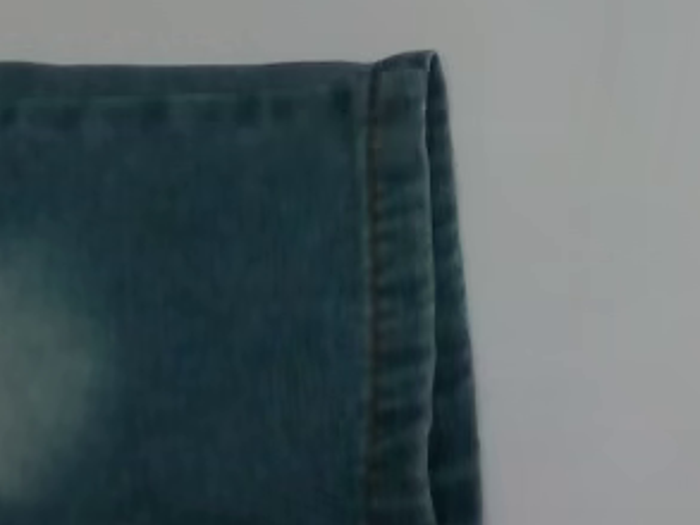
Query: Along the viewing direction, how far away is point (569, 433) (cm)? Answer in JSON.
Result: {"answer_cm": 34.7}
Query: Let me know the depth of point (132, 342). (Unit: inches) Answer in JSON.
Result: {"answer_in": 14.9}
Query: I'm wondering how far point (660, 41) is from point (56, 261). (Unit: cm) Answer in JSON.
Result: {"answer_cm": 18.1}
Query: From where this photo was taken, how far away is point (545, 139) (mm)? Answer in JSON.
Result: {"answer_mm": 398}
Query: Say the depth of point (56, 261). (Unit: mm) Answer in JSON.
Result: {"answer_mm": 398}
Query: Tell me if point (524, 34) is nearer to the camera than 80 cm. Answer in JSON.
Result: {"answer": true}
